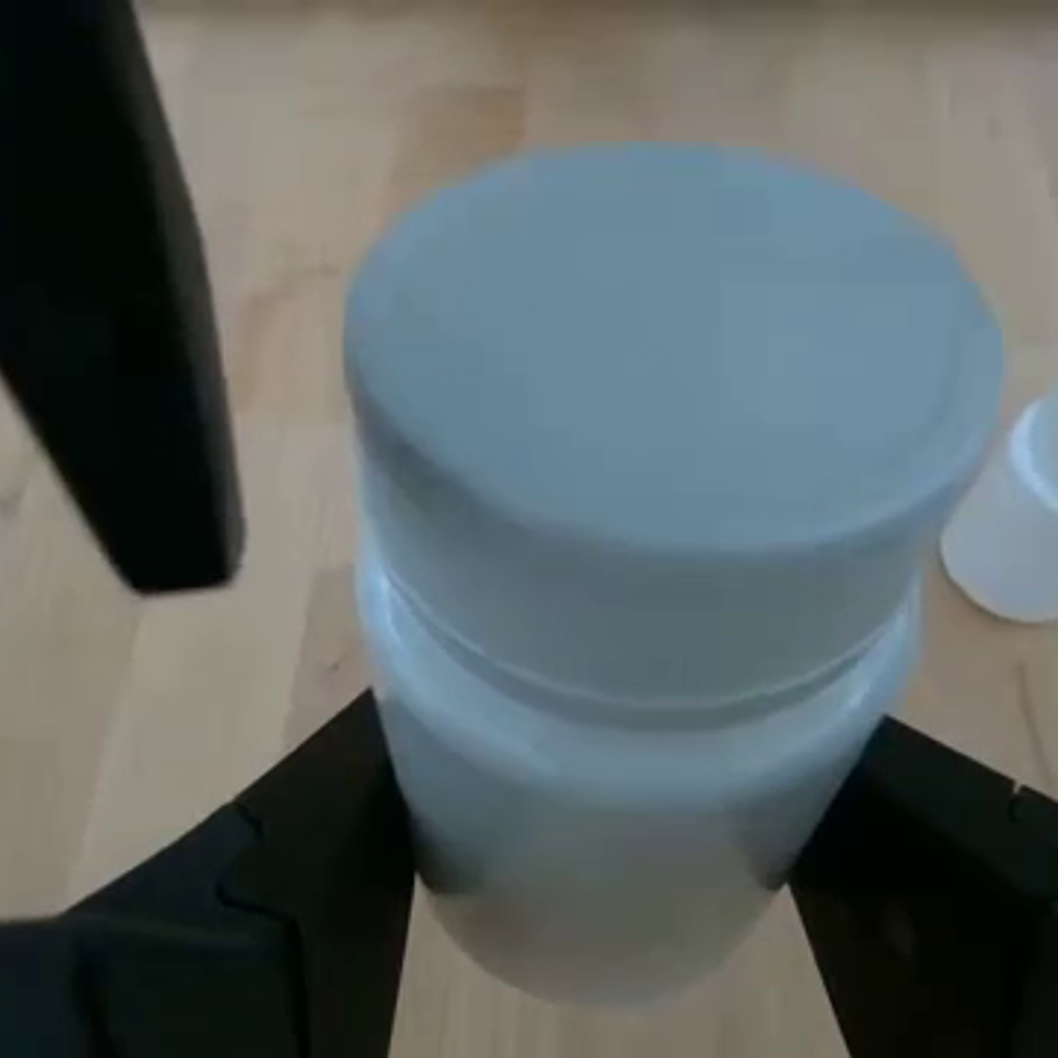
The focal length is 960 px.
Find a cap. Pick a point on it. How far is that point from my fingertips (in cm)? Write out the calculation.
Where the fingertips would meet: pixel (581, 706), depth ≈ 11.0 cm
Cap: pixel (677, 342), depth ≈ 5.0 cm
Ahead = object depth − fingertip depth = 5.0 − 11.0 = -6.0 cm
Right of the fingertips ≈ 0.0 cm
Down from the fingertips ≈ -2.9 cm
Straight-line distance = √(ahead² + right² + down²) = √((-6.0)² + 0.0² + (-2.9)²) = 6.7 cm
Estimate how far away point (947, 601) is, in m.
0.256
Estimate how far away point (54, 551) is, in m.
0.276
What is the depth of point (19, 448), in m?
0.295
